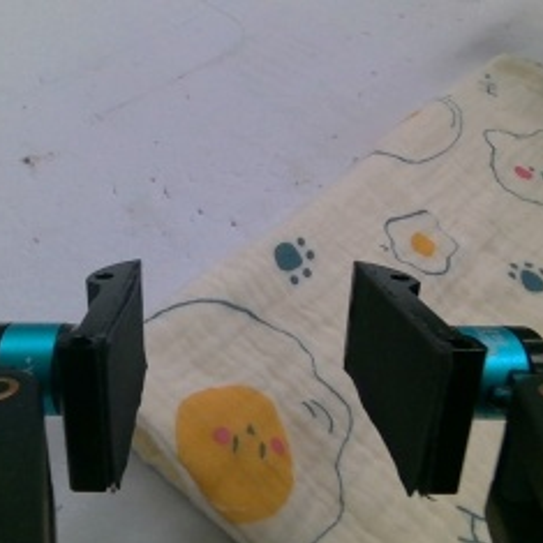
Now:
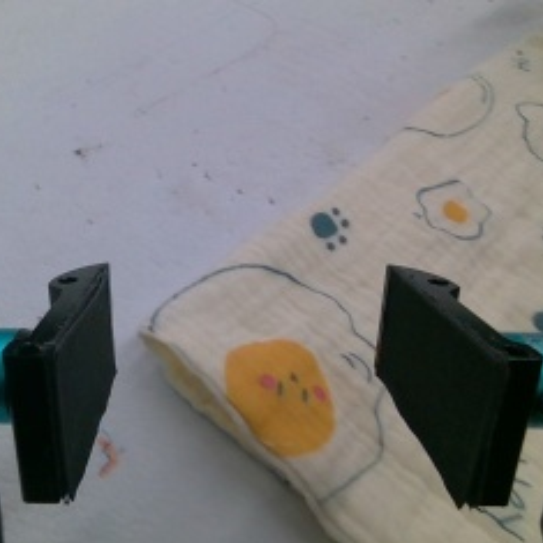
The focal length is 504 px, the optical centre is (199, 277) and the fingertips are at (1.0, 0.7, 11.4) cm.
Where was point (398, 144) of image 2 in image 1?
[367, 168]
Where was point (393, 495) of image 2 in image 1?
out of view
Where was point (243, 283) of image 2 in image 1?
[200, 320]
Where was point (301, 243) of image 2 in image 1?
[263, 276]
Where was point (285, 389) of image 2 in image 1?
[241, 443]
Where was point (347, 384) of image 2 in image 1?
[308, 435]
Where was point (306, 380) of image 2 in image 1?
[264, 432]
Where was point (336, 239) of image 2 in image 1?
[300, 272]
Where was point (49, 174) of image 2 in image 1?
out of view
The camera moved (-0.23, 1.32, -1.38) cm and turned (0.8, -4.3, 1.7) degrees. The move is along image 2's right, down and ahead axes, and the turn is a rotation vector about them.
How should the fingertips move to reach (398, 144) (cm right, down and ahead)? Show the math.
In image 1: (367, 168)
Lens distortion: small
Without the rotation = (367, 168) rotated by (-0.8, 4.3, -1.7) degrees = (406, 167)
Disparity in y = 167 - 144 = 23 px
Pixels from centre = 167 - 277 = -110 px
Depth = (focal length * move down - pixels from centre * move ahead) / disparity = (504 * 1.32 - (-110) * (-1.38)) / 23 = (665.28 - 151.8) / 23 = 513.48 / 23 = 22.3 cm
Right of the camera = (x - centre x) * depth / focal length = (398 - 199) * 22.3 / 504 = 8.8 cm
Down from the camera = (y - centre y) * depth / focal length = (144 - 277) * 22.3 / 504 = -5.9 cm
Offset = (right, down, depth) - fingertips = (8.8, -5.9, 22.3) - (1.0, 0.7, 11.4) = (7.8, -6.6, 10.9) cm
Between the fingers? no
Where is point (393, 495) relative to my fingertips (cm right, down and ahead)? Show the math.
In image 1: out of view, so can't triangulate
Depth by eye ~ 13.7 cm
Right of the camera = (x - centre x) * depth / focal length = (393 - 199) * 13.7 / 504 = 5.3 cm
Down from the camera = (y - centre y) * depth / focal length = (495 - 277) * 13.7 / 504 = 5.9 cm
Offset = (right, down, depth) - fingertips = (5.3, 5.9, 13.7) - (1.0, 0.7, 11.4) = (4.3, 5.2, 2.3) cm
Between the fingers? no
